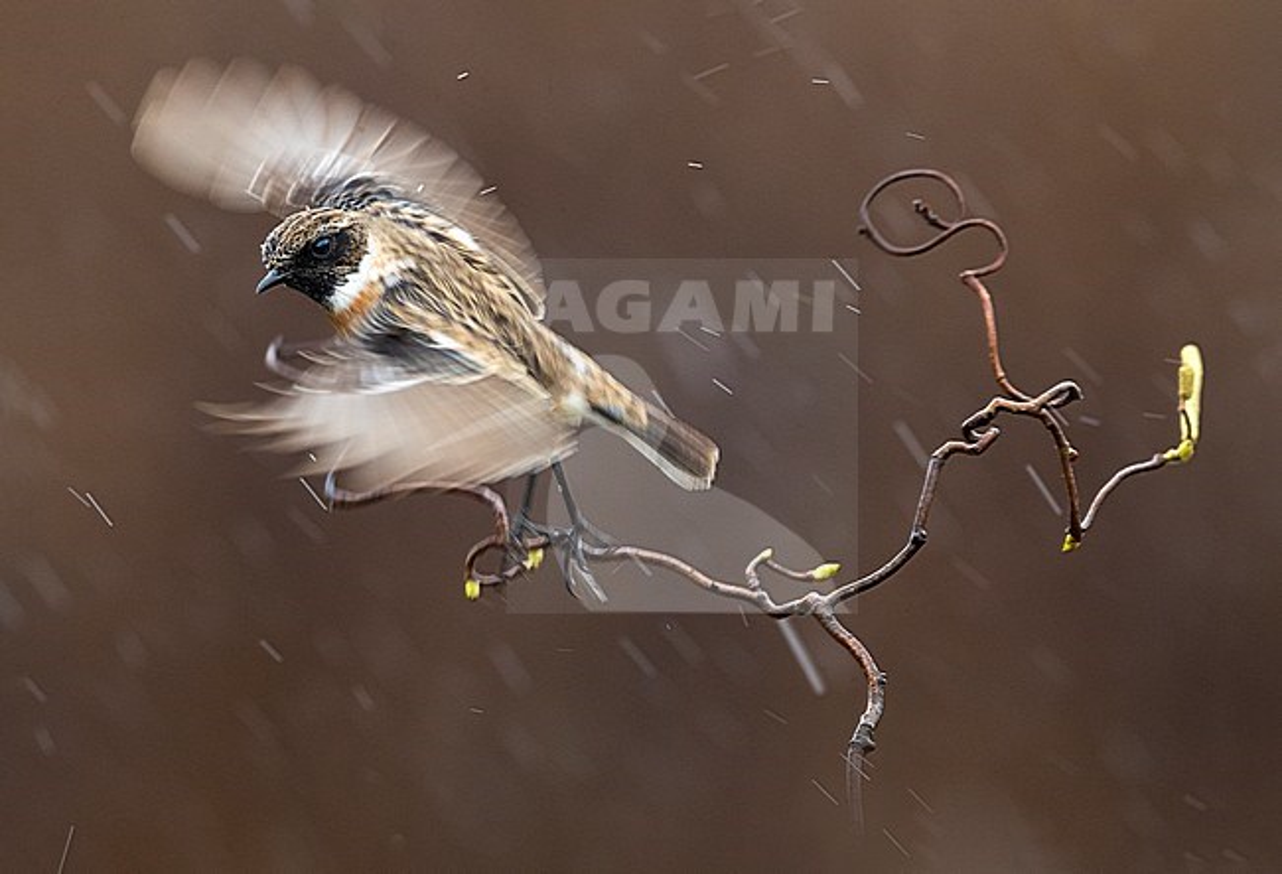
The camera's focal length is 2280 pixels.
Distance of the curled twig from the lens?
Answer: It's 48.3 cm away.
what depth is the bird at
Answer: It's roughly 54.6 cm from the lens.
Work out how far the surface at 478,381 is from the camera's viewpoint.
Answer: The surface at 478,381 sits about 51.5 cm away.
